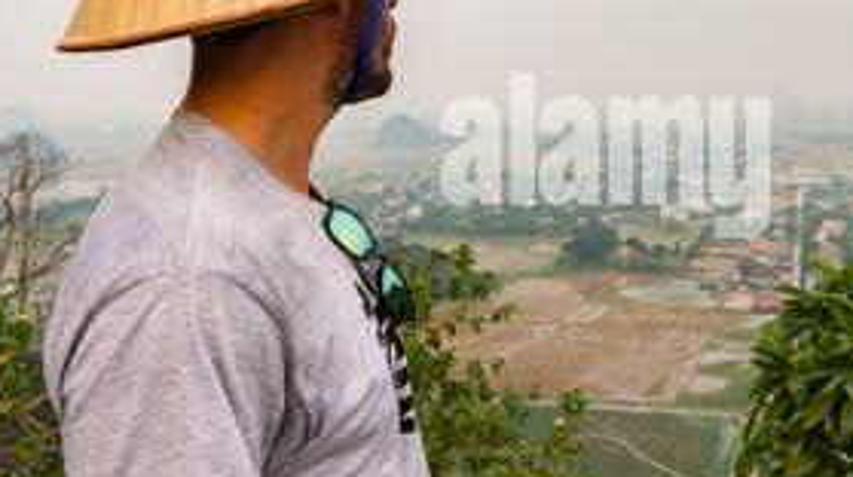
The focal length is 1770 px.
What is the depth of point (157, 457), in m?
1.375
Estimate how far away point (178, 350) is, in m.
1.378
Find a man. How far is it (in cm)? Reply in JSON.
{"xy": [246, 246], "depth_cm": 143.4}
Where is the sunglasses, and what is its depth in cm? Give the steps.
Position in the image: (368, 261)
Edges: (328, 200), (408, 319)
Size in the image = √((408 − 328)² + (319 − 200)²) = 143 px
True size ≈ 13.2 cm
Distance from the camera = focal length × true size ÷ size in the image = 1770 × 13.2 ÷ 143 = 163.4 cm
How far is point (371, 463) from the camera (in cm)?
156.2
